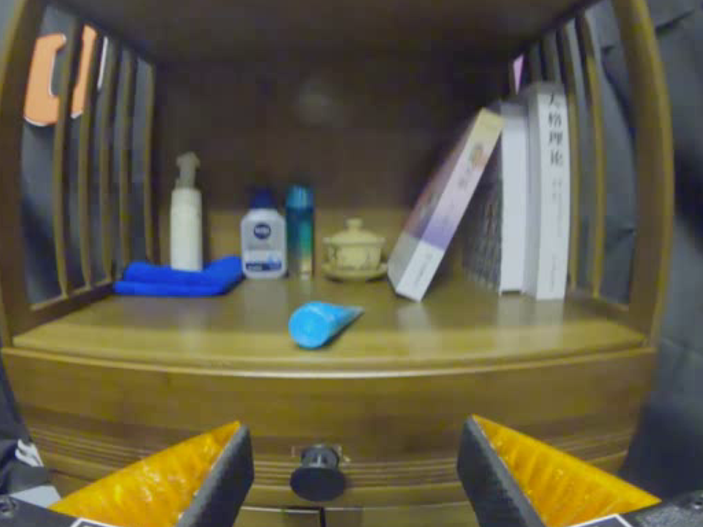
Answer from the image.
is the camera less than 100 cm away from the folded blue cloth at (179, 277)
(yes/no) Yes.
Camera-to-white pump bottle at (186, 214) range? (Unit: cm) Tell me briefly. About 57.3 cm.
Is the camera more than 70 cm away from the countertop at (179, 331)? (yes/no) No.
